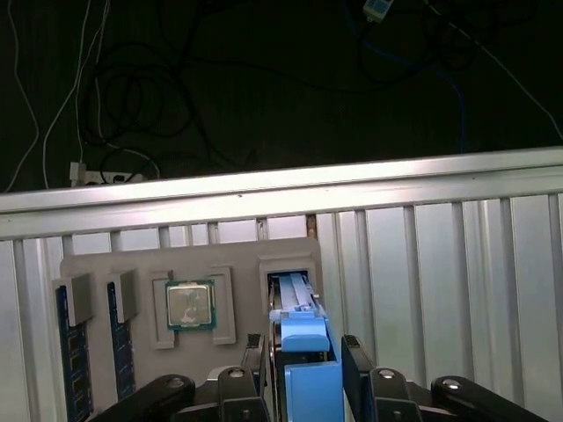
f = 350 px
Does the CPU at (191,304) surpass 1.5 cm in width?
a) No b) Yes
b
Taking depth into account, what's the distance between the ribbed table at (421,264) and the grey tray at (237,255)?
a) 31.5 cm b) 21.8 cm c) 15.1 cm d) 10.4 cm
c
